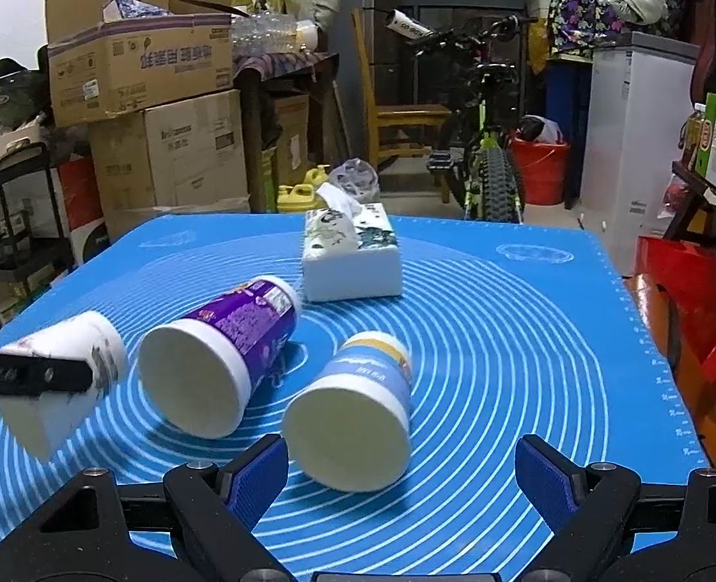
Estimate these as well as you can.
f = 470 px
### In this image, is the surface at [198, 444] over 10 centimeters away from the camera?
yes

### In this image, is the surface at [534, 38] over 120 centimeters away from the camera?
yes

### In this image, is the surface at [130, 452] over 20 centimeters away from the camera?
yes

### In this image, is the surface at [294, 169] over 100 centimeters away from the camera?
yes

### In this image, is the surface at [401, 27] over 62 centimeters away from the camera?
yes

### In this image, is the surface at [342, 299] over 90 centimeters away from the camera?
no

